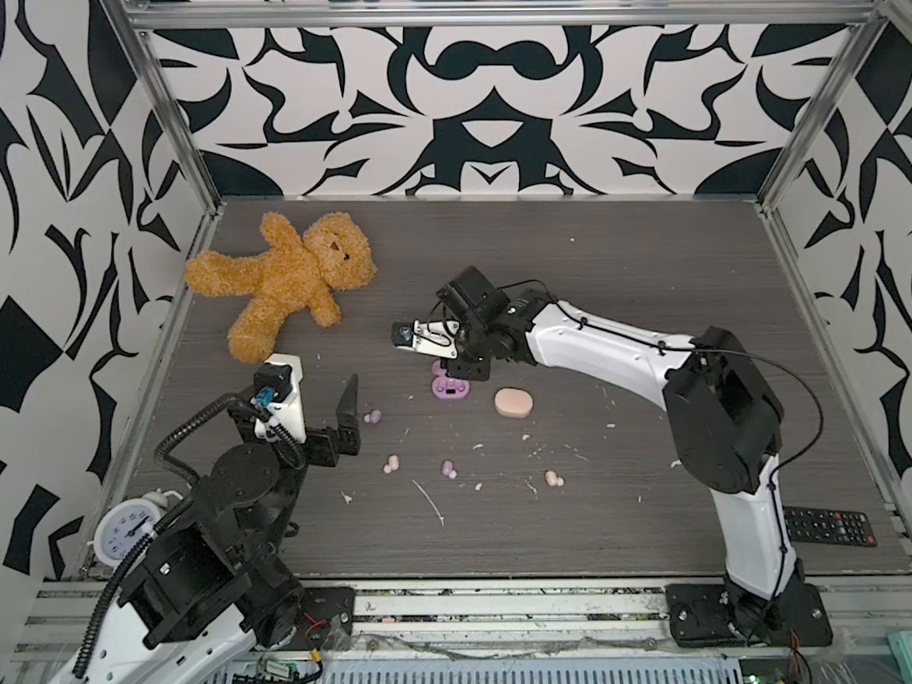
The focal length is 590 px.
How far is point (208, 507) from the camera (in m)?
0.490
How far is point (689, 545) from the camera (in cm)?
82.3
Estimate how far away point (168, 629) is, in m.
0.491
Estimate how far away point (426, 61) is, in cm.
104.7
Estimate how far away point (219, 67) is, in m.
1.042
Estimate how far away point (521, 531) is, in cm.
83.0
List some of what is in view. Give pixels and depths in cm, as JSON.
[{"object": "white cable duct", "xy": [342, 675], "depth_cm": 71.7}, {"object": "black remote control", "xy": [816, 524], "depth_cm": 82.1}, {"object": "aluminium frame corner post", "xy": [809, 131], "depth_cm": 112.8}]
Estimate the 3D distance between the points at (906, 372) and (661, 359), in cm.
60.9
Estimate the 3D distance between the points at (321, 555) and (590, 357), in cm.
48.8
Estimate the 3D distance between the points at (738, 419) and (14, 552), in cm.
85.8
